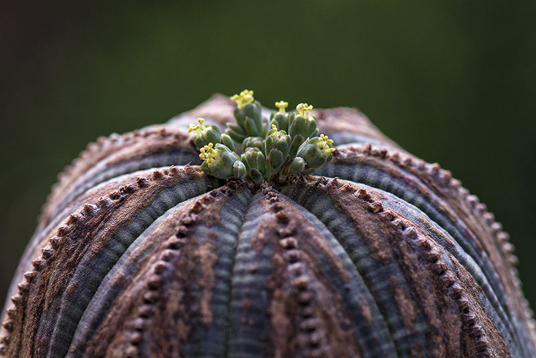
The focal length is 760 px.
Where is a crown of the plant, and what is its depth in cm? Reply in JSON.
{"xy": [262, 143], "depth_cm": 10.2}
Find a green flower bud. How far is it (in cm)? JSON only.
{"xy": [249, 114], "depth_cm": 10.7}
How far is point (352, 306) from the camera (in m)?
0.090
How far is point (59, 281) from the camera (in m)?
0.097
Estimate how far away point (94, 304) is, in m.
0.094
